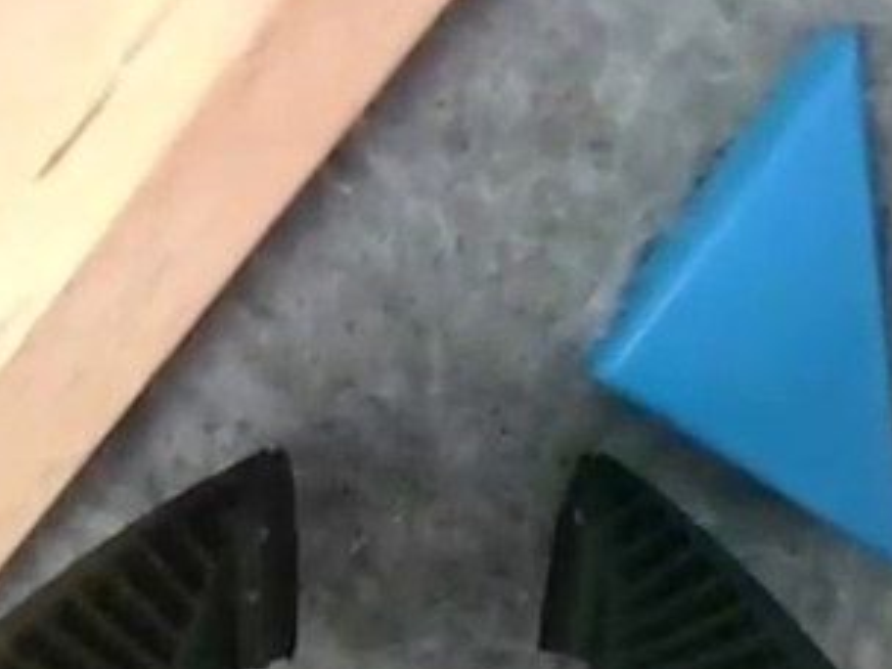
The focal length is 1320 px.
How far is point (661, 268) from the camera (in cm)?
11.0
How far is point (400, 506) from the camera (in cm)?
12.1
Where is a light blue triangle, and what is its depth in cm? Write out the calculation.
Pixel: (773, 309)
Opposite edges: (610, 319), (882, 293)
Size in pixels = √((882 - 610)² + (319 - 293)²) = 273 px
Actual size ≈ 2.2 cm
Distance = focal length × actual size / size in pixels = 1320 × 2.2 / 273 = 10.6 cm
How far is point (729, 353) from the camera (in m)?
0.110
